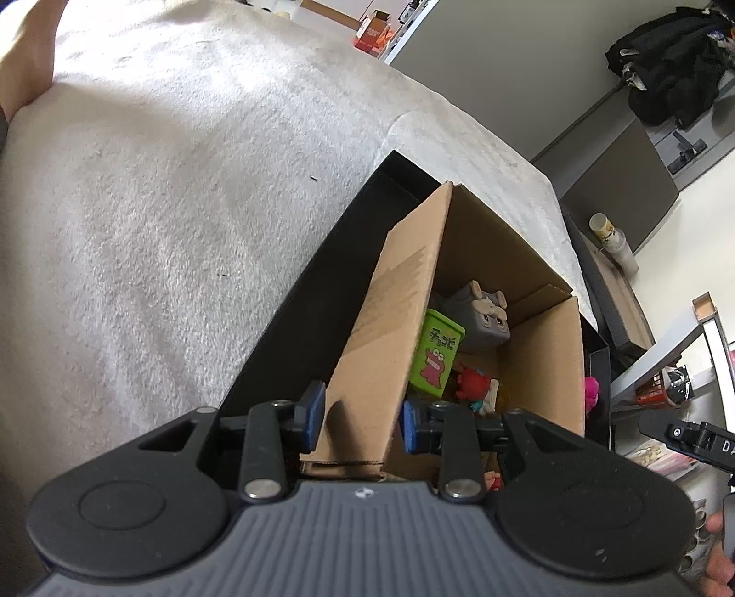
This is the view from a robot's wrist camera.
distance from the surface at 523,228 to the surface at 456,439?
0.481 meters

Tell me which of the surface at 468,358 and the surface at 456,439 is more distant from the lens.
the surface at 468,358

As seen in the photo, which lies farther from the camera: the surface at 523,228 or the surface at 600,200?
the surface at 600,200

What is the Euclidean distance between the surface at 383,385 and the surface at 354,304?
0.114 meters

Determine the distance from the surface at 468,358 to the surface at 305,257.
0.146 meters

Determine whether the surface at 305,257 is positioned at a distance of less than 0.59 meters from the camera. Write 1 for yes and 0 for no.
1

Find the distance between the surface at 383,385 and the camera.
0.125 meters

